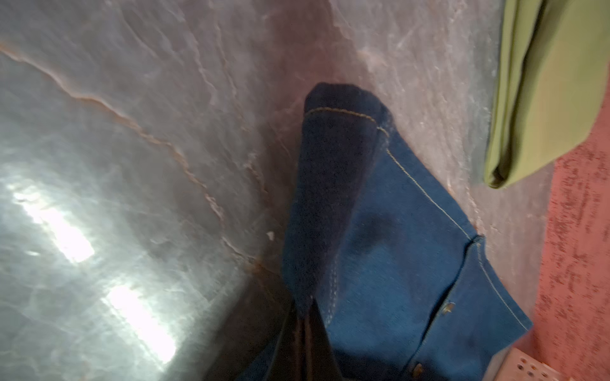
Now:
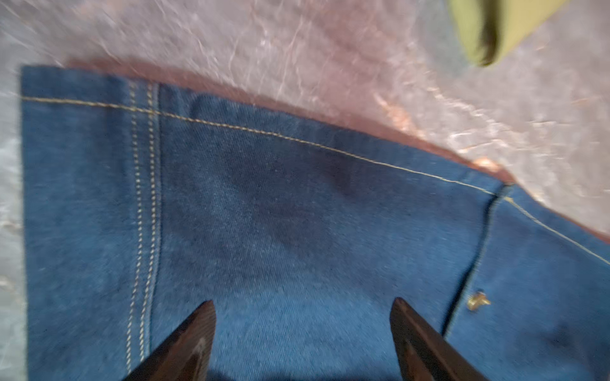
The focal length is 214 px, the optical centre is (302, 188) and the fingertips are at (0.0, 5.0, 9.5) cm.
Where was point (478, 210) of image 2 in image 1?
[462, 247]
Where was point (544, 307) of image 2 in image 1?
[467, 320]
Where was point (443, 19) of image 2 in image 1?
[482, 153]
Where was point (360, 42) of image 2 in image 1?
[453, 146]
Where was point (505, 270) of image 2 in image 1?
[462, 291]
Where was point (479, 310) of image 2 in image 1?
[444, 315]
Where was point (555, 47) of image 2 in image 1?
[508, 191]
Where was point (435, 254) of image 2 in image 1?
[438, 271]
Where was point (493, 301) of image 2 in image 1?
[451, 311]
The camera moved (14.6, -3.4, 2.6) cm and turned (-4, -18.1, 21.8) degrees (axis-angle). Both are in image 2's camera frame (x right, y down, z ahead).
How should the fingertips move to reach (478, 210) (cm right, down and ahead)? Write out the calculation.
In image 1: (462, 247)
Lens distortion: small
Without the rotation = (462, 247) rotated by (4, 18.1, -21.8) degrees = (617, 148)
Shift in x = 617 - 478 = 139 px
Pixels from centre = 617 - 302 = 315 px
Depth = (focal length * move right - pixels from centre * move ahead) / shift = (214 * 14.6 - 315 * 2.6) / 139 = (3124.4 - 819) / 139 = 2305.4 / 139 = 16.6 cm
Right of the camera ~ 13.7 cm
Down from the camera ~ 1.5 cm
Offset = (right, down, depth) - fingertips = (13.7, 1.5, 16.6) - (0.0, 5.0, 9.5) = (13.7, -3.5, 7.1) cm
Between the fingers? no
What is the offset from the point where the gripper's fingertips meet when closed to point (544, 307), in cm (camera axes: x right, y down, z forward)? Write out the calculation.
In image 1: (467, 320)
Lens distortion: small
Without the rotation = (467, 320) rotated by (4, 18.1, -21.8) degrees = (664, 240)
Shift in x = 664 - 544 = 120 px
Pixels from centre = 664 - 302 = 362 px
Depth = (focal length * move right - pixels from centre * move ahead) / shift = (214 * 14.6 - 362 * 2.6) / 120 = (3124.4 - 941.2) / 120 = 2183.2 / 120 = 18.2 cm
Right of the camera ~ 20.6 cm
Down from the camera ~ 9.5 cm
Offset = (right, down, depth) - fingertips = (20.6, 9.5, 18.2) - (0.0, 5.0, 9.5) = (20.6, 4.5, 8.7) cm
Between the fingers? no
